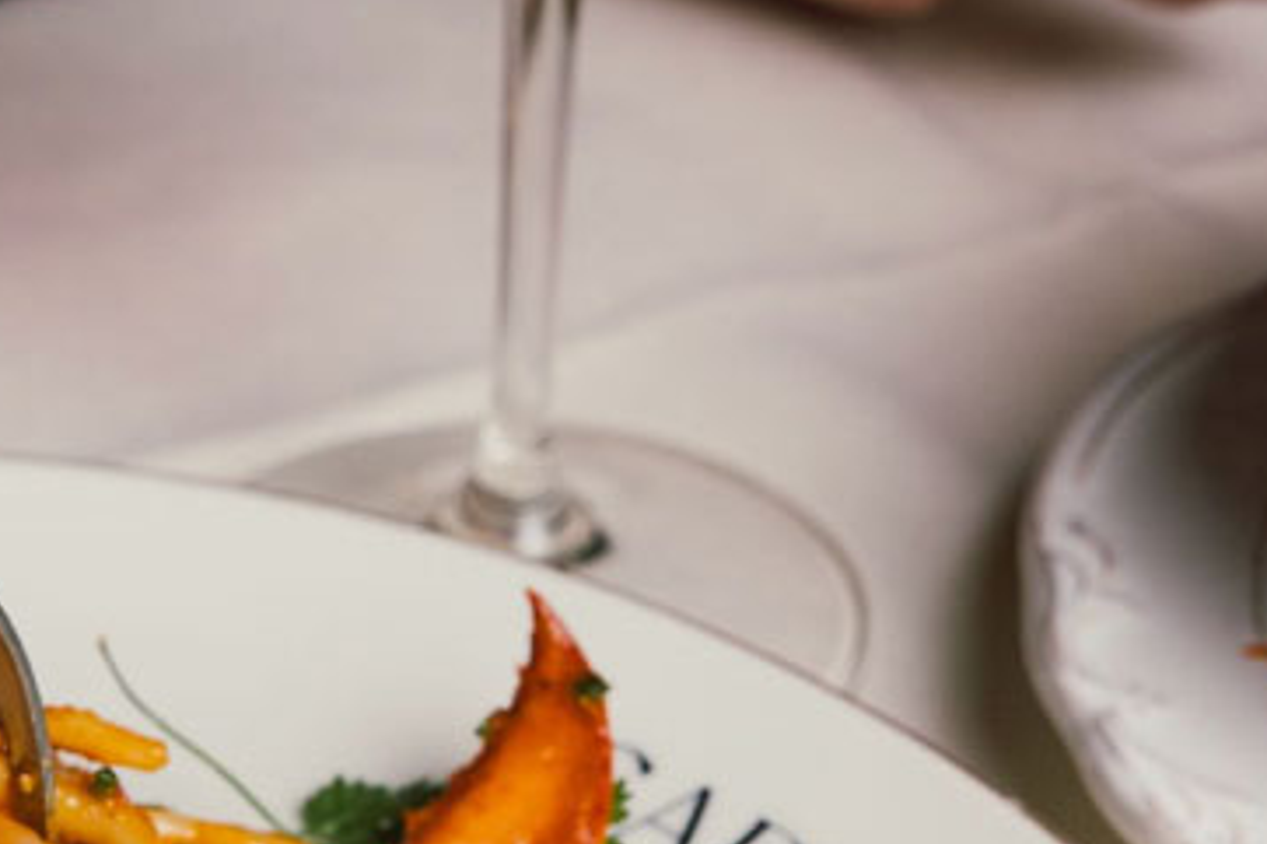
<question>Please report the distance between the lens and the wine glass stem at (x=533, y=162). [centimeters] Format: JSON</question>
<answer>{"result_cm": 68.4}</answer>
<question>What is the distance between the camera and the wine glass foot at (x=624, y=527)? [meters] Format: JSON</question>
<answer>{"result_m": 0.696}</answer>
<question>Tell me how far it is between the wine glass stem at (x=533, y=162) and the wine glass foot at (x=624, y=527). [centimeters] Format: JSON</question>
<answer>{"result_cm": 4.7}</answer>
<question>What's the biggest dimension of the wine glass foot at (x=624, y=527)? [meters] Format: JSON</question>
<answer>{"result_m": 0.073}</answer>
